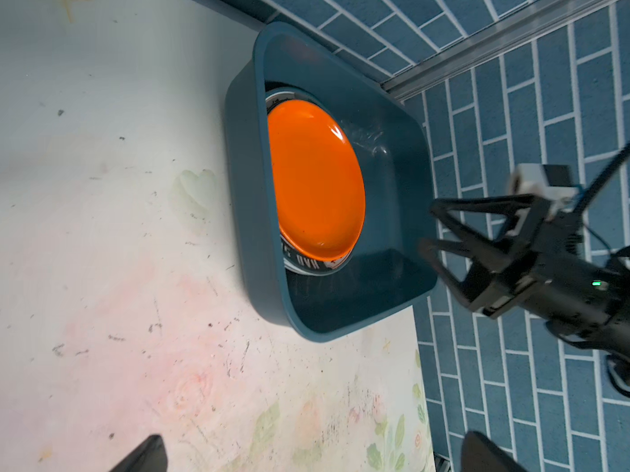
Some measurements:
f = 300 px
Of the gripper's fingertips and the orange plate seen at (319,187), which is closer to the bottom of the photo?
The gripper's fingertips.
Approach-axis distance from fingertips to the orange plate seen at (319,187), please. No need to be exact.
Approximately 25 cm.
